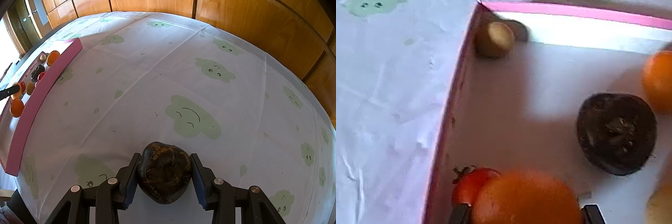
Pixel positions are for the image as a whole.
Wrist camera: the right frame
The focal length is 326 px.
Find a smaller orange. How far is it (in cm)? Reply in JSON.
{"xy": [668, 81], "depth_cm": 17.6}
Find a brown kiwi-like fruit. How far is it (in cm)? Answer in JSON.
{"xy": [493, 39], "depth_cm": 19.7}
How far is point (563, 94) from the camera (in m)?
0.20
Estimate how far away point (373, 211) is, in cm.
14.7
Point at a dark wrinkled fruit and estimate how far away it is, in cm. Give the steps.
Location: (616, 134)
Opposite edges: (613, 175), (618, 93)
Apparent size = √((618 - 613)² + (175 - 93)²) = 82 px
Real size ≈ 4.2 cm
Distance = focal length · real size / apparent size = 326 · 4.2 / 82 = 16.7 cm
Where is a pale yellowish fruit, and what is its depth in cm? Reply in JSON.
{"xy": [669, 212], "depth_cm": 13.4}
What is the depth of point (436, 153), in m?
0.14
